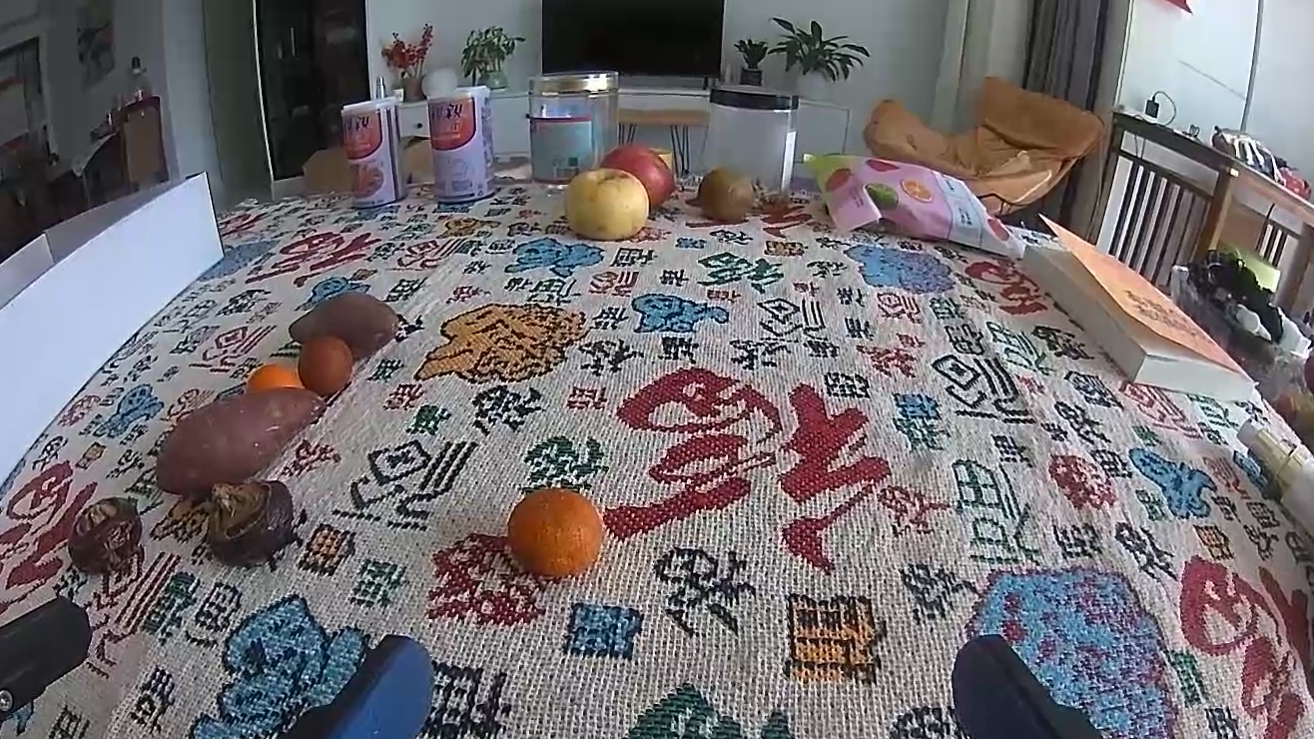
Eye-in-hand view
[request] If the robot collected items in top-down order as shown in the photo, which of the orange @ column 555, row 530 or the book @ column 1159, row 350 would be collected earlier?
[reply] the book
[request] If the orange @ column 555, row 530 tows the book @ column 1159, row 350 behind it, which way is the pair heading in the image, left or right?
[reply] left
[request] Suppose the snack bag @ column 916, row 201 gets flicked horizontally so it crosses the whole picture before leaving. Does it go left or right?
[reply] left
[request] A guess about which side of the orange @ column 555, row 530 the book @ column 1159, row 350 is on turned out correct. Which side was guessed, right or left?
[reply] right
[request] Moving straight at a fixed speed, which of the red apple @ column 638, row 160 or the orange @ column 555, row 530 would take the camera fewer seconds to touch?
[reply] the orange
